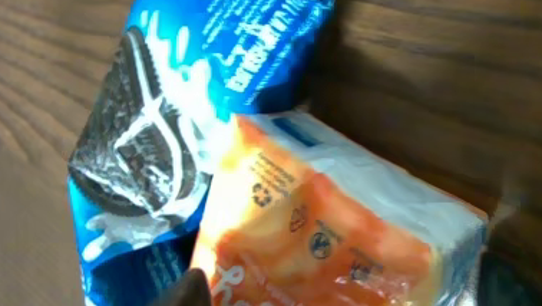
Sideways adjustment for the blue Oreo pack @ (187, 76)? left 3.1 centimetres
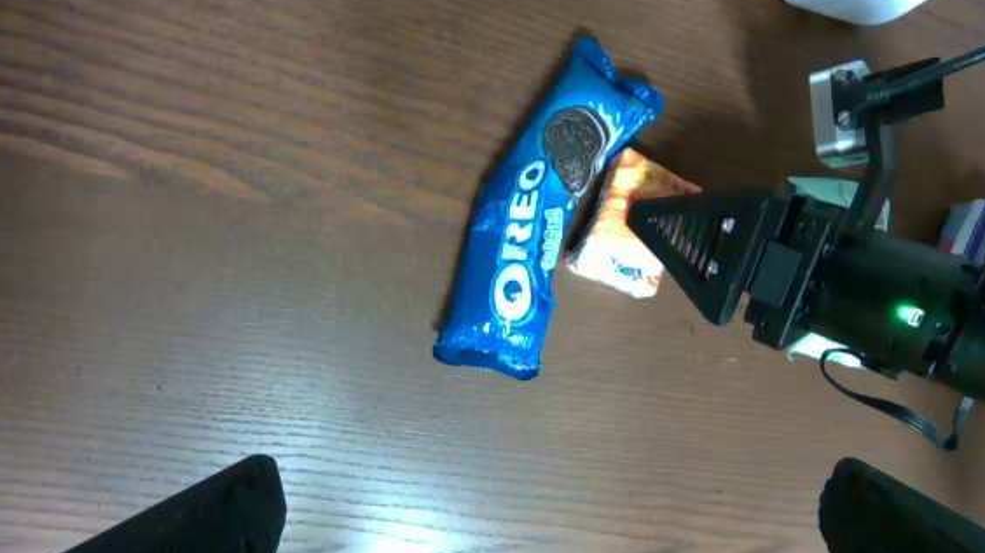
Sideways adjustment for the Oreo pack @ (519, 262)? left 1.6 centimetres
